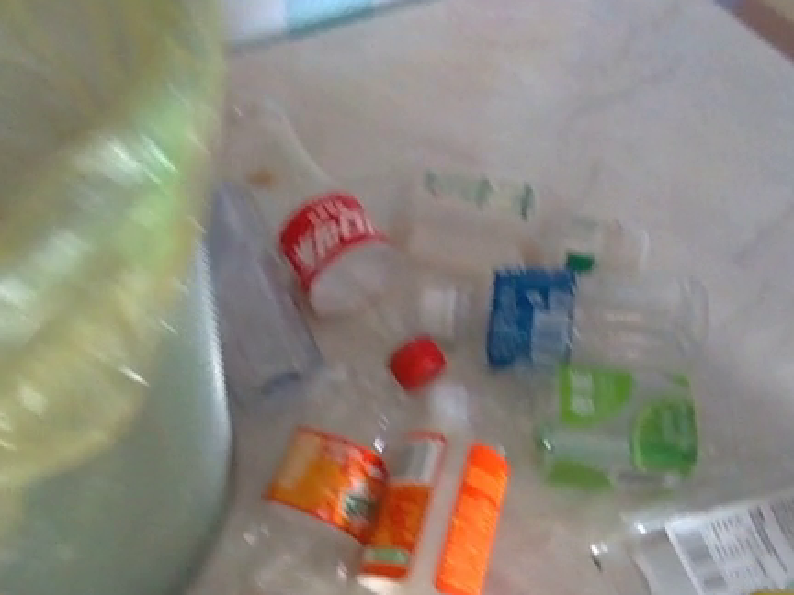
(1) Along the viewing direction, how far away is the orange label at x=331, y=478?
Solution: 350 millimeters
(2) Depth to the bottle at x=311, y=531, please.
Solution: 344 millimeters
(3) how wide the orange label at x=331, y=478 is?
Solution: 51 millimeters
